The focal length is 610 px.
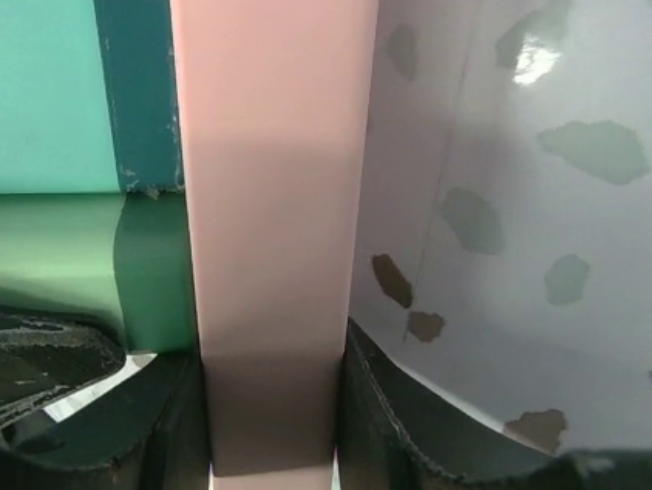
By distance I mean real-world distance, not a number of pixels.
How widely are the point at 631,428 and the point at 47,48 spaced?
125mm

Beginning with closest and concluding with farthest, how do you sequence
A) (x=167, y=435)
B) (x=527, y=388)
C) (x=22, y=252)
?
(x=167, y=435) < (x=22, y=252) < (x=527, y=388)

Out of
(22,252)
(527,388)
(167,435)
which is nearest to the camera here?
(167,435)

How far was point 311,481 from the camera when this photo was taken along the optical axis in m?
0.134

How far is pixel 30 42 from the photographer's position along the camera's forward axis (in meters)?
0.091

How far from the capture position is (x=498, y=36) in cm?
10.3

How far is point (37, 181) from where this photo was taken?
104mm

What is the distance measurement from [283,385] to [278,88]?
2.30 inches

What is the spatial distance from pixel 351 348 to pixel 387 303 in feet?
0.087

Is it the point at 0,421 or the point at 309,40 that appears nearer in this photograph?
the point at 309,40

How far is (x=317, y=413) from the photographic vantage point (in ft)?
0.399

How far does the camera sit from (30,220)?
0.104 metres

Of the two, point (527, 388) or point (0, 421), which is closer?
point (0, 421)

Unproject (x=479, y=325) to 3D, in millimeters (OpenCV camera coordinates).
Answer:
(32, 17, 131)

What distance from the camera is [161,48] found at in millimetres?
93

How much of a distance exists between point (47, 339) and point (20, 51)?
4.6cm

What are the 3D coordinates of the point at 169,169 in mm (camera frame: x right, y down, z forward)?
(-27, -13, 104)

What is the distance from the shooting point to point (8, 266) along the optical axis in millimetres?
99

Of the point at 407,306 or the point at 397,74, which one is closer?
the point at 397,74

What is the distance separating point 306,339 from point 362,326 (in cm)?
4.5

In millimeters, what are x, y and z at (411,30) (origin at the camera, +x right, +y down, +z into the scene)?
(15, -39, 112)

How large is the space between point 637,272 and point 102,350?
9.3 centimetres

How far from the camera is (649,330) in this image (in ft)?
0.360
